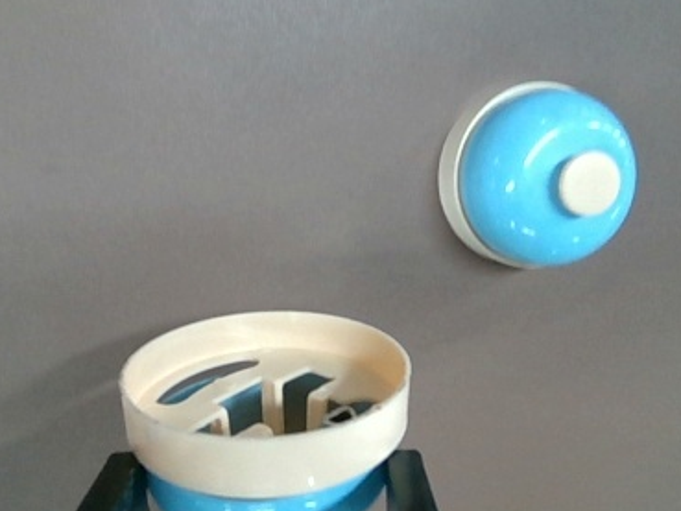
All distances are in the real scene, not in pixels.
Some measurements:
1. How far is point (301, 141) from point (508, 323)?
10.2 cm.
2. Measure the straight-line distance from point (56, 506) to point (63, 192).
10.6 cm.
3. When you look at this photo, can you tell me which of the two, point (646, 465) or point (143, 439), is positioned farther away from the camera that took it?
Point (646, 465).
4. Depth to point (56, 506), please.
23.9 cm.
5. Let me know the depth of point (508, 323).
26.5 cm.
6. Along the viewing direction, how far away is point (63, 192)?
22.0 cm.
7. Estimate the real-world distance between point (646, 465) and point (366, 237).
15.1 cm.
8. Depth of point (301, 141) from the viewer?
23.5 cm.
